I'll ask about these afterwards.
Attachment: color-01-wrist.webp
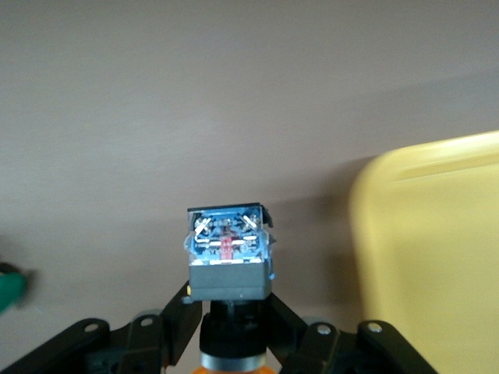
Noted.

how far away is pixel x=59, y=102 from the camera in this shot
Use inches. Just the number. 9.4
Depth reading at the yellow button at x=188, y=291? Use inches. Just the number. 5.2
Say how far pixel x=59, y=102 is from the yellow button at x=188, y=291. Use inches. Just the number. 7.9
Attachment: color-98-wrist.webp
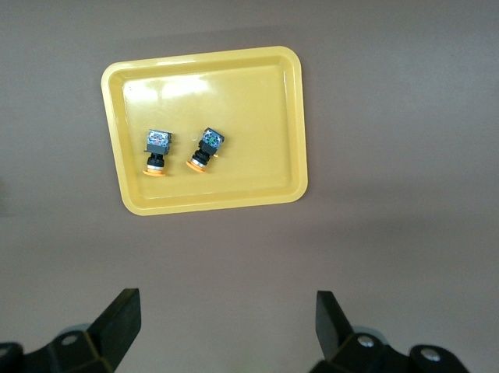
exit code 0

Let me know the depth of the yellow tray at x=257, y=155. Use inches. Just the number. 21.9
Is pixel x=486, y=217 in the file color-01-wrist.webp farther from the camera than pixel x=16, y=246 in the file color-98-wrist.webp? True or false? false
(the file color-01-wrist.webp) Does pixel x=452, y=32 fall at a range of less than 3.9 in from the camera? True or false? false
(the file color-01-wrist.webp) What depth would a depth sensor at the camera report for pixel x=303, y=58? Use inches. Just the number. 8.8
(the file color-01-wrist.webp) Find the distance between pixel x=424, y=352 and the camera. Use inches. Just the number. 9.0
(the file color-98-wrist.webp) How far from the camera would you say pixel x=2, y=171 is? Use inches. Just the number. 22.0
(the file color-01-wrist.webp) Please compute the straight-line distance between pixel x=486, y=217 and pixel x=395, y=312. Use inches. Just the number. 3.8
